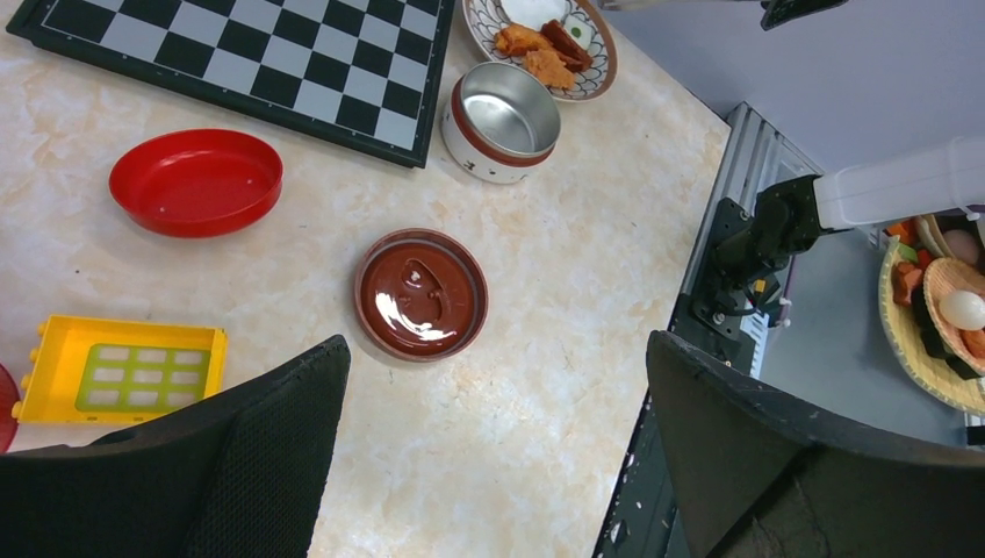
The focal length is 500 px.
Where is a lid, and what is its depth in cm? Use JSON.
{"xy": [418, 281], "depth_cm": 44.0}
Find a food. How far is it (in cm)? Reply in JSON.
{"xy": [541, 63], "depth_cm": 55.9}
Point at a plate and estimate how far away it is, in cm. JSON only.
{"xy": [589, 92], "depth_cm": 59.3}
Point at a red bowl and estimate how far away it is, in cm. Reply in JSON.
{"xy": [196, 179], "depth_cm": 38.8}
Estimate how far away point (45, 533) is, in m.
0.052
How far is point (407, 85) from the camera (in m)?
0.492
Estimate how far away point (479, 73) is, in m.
0.502
